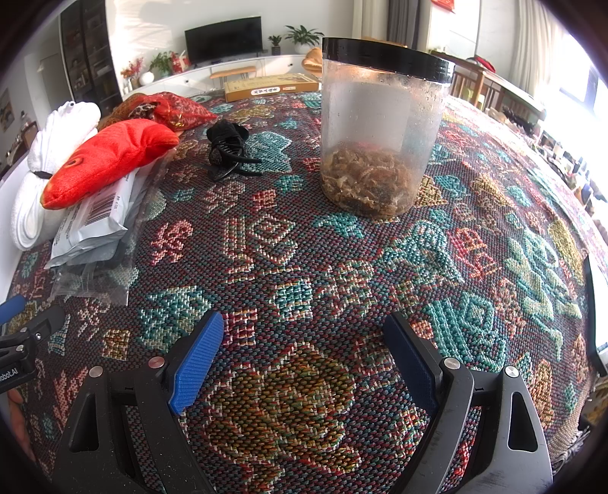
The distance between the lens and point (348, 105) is 11.2 cm.
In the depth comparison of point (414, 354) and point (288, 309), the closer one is point (414, 354).
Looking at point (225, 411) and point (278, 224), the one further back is point (278, 224).
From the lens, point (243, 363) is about 10.3 cm away.
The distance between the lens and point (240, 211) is 16.8 cm.
